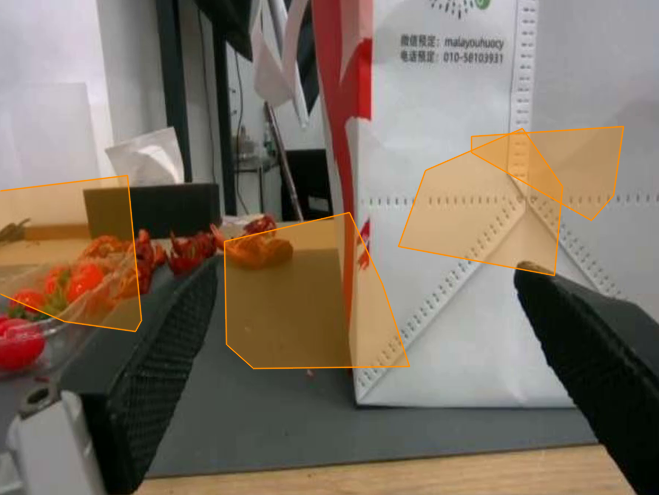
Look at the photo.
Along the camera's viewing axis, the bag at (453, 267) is 21.0 cm out.
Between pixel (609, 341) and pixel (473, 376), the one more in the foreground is pixel (609, 341).
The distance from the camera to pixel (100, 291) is 34.5 cm.
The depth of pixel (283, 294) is 41.0 cm.
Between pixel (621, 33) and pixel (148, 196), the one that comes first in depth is pixel (621, 33).
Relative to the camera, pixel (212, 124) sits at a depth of 117.4 cm.
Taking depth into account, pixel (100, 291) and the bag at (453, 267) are 32.6 cm apart.
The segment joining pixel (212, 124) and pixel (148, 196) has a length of 54.0 cm.
